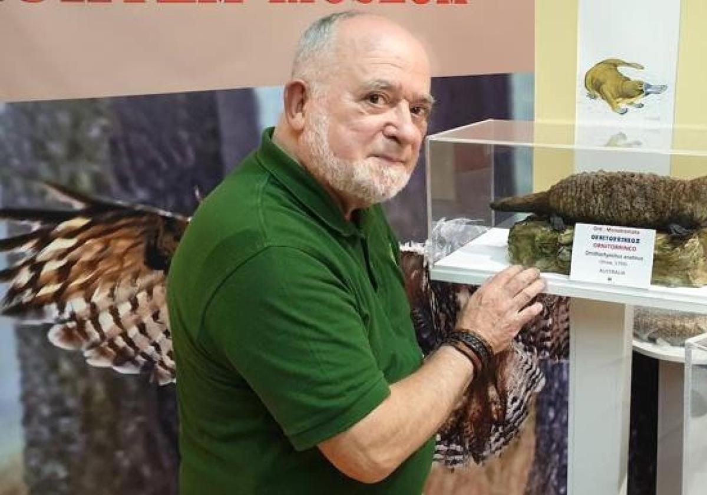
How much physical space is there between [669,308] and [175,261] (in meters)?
0.80

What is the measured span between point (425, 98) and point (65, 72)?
0.67 metres

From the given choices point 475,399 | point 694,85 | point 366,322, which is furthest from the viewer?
point 475,399

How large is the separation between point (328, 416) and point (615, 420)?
82cm

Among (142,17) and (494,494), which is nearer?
(142,17)

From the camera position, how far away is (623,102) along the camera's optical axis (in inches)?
75.3

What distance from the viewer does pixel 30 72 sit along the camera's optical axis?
1.37m

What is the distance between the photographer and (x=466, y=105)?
2.05 metres

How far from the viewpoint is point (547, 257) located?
1441 mm

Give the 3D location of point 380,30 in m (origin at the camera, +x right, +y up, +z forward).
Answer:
(0.04, 0.31, 1.11)

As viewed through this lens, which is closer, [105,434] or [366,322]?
[366,322]

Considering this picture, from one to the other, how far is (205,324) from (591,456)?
38.0 inches

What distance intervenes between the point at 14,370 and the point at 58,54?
22.6 inches

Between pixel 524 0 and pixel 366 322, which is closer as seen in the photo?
pixel 366 322

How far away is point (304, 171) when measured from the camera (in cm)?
114

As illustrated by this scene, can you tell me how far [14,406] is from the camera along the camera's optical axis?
1.44m

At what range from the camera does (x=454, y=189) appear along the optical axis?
64.0 inches

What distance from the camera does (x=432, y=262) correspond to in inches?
61.2

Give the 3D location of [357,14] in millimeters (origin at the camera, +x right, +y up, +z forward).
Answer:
(6, 336, 1138)

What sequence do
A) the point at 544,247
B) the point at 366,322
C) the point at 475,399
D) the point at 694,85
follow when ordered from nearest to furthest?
the point at 366,322, the point at 544,247, the point at 694,85, the point at 475,399

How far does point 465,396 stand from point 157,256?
1032mm

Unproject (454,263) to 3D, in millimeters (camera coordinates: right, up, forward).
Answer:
(194, -31, 1514)

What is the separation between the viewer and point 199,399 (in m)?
1.19
